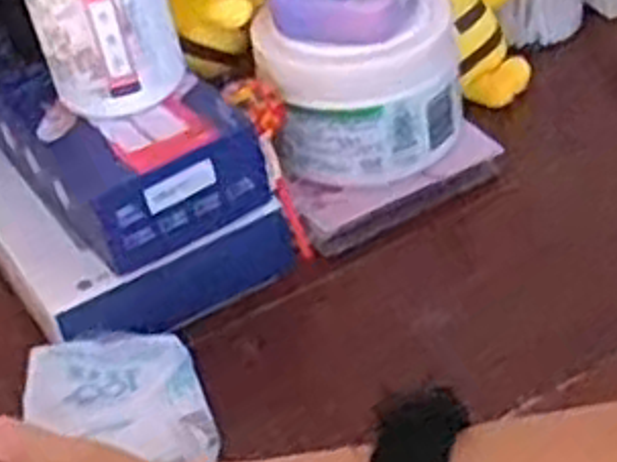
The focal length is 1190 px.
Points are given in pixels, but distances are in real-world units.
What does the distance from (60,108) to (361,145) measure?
0.404 feet

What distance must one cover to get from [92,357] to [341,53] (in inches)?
6.11

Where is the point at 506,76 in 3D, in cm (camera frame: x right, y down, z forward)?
(9.7, -7.6, 58.0)

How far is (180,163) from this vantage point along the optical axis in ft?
1.50

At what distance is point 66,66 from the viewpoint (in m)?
0.47

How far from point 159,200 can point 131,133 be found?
0.03 m

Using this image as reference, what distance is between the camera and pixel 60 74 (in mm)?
478

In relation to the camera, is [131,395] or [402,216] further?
[402,216]

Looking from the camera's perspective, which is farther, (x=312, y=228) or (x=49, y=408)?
(x=312, y=228)

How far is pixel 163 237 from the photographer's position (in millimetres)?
466

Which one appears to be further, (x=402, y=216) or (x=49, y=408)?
(x=402, y=216)

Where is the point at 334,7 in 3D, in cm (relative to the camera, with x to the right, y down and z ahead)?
(1.1, -9.1, 48.1)

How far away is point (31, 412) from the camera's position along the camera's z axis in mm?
435

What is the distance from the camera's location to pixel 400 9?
0.48 meters

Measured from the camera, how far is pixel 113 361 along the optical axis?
452 mm

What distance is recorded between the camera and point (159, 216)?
1.511ft

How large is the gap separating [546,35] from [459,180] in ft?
0.41

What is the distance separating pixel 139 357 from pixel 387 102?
14.5 centimetres

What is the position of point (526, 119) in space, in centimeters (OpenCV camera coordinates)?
(10.9, -5.6, 58.7)

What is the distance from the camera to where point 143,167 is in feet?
1.49

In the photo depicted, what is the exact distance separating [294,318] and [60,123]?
0.12 meters
